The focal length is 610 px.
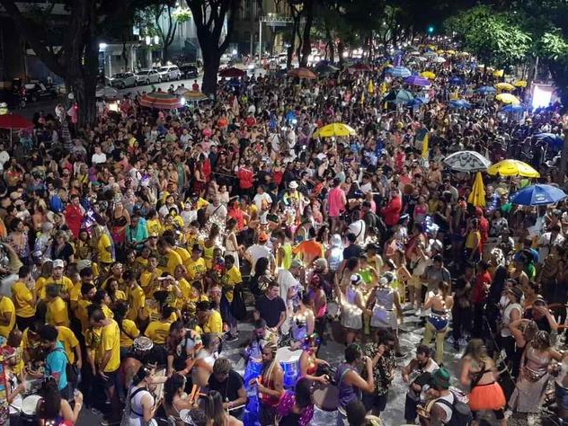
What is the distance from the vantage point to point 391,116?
24600mm

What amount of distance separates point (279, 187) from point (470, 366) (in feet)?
27.1

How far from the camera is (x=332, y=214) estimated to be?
1224cm

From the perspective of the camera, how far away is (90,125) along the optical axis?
19.4 metres

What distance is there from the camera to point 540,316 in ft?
24.8

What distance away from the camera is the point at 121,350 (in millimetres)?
6706

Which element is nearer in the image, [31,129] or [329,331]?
[329,331]

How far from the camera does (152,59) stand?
202ft

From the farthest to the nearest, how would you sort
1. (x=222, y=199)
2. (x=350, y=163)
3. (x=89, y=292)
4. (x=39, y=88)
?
(x=39, y=88), (x=350, y=163), (x=222, y=199), (x=89, y=292)

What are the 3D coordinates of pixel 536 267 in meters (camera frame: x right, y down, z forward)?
(4.12, 0.89, 9.95)

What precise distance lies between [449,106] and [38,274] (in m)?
22.4

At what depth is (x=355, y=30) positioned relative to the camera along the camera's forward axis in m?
38.9

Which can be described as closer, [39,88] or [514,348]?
[514,348]

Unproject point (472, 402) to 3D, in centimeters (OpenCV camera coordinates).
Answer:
(189, 190, 611)

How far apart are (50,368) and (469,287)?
562 centimetres

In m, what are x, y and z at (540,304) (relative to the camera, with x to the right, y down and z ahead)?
(3.17, 1.13, 7.52)

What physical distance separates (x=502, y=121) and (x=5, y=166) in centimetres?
2001

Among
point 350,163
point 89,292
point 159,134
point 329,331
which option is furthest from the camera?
point 159,134

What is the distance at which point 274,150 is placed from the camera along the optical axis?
16830 millimetres

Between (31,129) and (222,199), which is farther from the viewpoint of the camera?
(31,129)

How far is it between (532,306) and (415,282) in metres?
2.27

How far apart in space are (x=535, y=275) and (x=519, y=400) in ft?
10.9

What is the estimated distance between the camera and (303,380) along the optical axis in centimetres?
561
